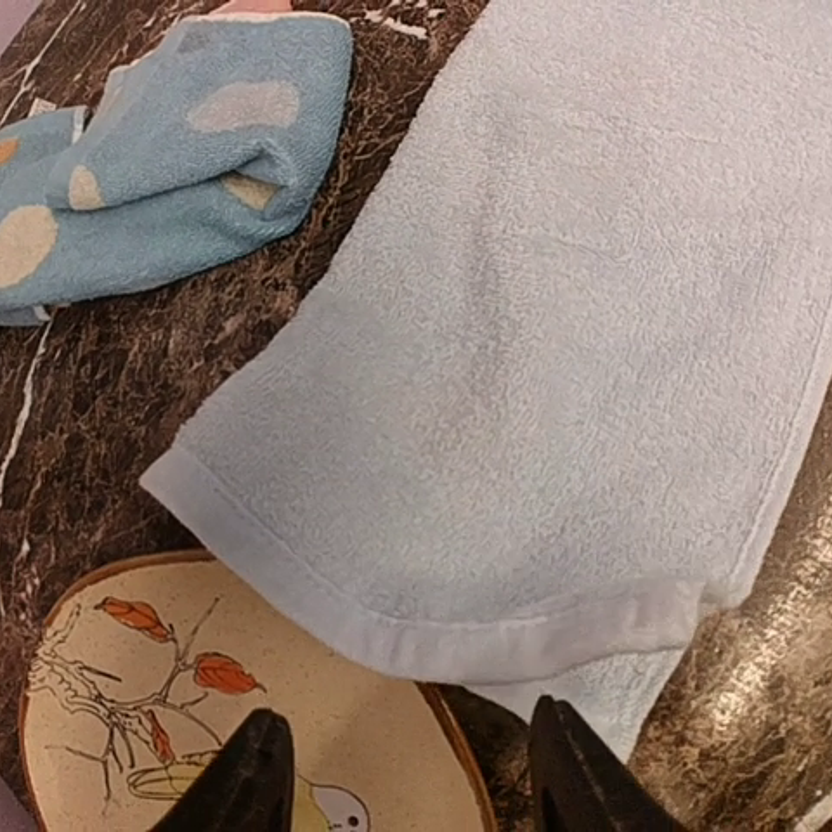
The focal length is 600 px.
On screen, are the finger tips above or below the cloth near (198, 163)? Below.
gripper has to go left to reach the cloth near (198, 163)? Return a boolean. True
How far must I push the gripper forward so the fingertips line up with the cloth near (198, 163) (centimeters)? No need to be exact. About 15 centimeters.
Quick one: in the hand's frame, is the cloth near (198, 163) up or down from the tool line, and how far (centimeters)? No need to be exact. 9 centimeters up.
